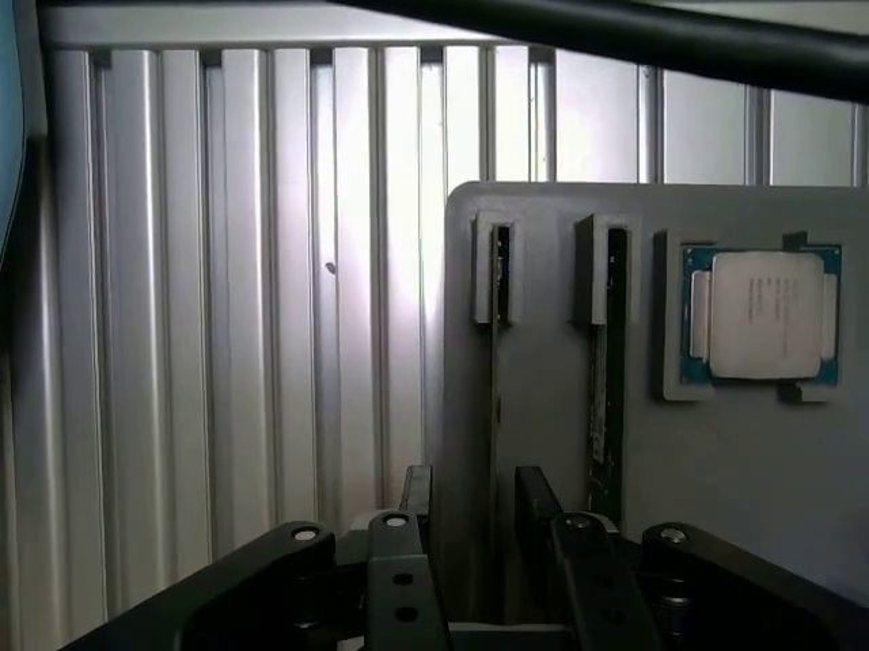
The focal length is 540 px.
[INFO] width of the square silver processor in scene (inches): 1.5
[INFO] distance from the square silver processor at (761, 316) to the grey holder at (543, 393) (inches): 3.0
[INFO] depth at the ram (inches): 6.9
